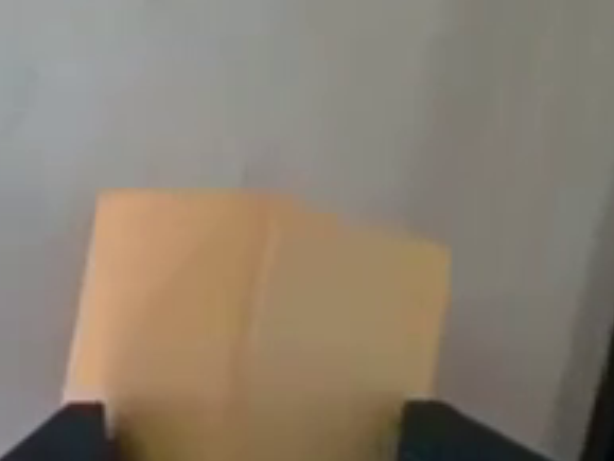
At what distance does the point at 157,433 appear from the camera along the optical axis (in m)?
0.10

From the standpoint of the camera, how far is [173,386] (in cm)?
10.3

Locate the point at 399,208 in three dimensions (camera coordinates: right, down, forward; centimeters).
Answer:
(1.1, -0.3, 13.6)

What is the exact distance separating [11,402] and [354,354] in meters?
0.05

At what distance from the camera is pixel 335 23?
136 mm

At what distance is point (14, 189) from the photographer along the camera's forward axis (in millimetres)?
127

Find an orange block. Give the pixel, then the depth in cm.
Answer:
(262, 351), 10.2 cm

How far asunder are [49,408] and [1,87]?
4.1cm

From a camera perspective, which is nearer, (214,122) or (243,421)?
(243,421)

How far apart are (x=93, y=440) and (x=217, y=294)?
19 mm

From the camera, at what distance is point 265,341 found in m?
0.10

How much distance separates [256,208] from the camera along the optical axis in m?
0.10

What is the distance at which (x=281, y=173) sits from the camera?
5.24 inches

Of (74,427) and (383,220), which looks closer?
(74,427)

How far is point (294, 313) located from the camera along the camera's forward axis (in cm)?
10.3

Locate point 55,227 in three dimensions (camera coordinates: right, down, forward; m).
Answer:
(-0.032, 0.000, 0.127)

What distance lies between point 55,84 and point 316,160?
35mm
